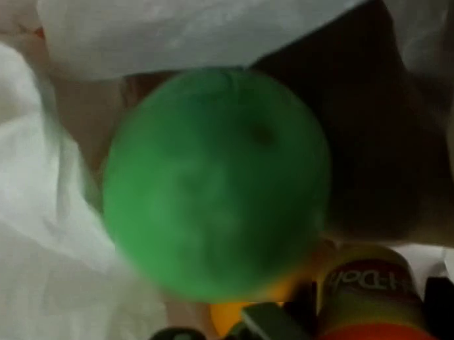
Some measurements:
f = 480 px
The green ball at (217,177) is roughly 8cm across.
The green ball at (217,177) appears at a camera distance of 15cm.
